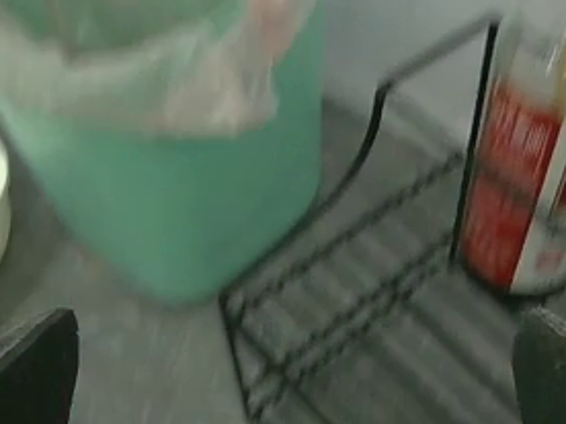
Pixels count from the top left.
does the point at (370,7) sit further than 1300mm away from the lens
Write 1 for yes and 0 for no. 0
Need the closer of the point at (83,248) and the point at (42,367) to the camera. the point at (42,367)
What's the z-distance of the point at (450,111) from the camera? 703mm
